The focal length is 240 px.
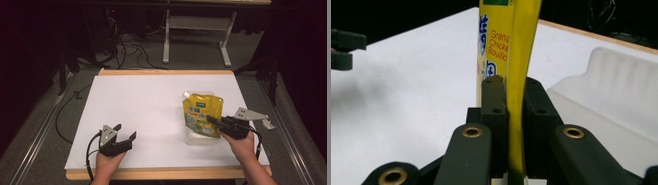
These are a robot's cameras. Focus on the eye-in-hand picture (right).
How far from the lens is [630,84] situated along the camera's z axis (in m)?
0.24

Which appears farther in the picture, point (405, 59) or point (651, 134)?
point (405, 59)

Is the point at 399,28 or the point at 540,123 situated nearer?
the point at 540,123

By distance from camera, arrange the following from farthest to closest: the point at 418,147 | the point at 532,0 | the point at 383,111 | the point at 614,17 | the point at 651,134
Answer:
the point at 614,17 > the point at 383,111 > the point at 418,147 > the point at 651,134 > the point at 532,0

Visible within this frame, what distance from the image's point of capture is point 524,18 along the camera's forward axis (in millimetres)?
68

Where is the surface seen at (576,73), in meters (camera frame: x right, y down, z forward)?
(0.129, -0.030, 0.373)

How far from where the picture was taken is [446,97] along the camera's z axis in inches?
14.15

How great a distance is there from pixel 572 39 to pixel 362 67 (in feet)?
1.39

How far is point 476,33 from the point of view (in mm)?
545

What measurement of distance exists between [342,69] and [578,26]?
151.9cm

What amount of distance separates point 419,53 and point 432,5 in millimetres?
672

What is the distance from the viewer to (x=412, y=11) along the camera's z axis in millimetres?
1023

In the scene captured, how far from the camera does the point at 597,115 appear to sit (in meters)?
0.21

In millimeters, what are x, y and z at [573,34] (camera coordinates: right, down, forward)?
(162, -120, 487)

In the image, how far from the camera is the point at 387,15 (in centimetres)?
97.1

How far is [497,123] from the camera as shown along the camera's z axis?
7.9 cm

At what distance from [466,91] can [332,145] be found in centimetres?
19.1

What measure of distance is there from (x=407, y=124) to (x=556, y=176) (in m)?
0.28

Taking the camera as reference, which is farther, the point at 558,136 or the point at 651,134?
the point at 651,134

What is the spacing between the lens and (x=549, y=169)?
0.08 m

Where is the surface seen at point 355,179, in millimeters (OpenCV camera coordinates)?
(-152, 95, 256)

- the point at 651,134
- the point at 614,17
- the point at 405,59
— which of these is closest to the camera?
the point at 651,134

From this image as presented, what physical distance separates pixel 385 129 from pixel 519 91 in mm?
289
